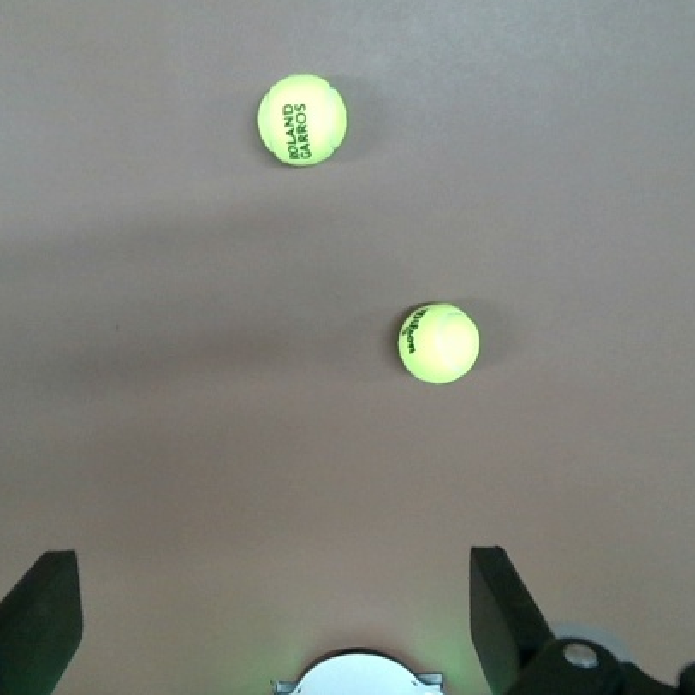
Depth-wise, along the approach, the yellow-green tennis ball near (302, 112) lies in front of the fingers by 35.0 cm.
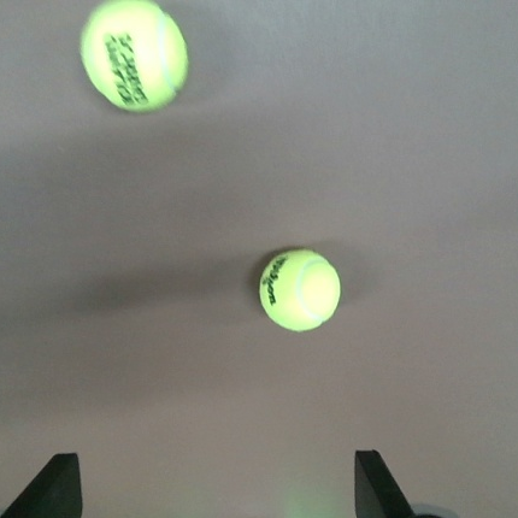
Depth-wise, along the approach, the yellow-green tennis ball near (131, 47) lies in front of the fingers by 15.1 cm.
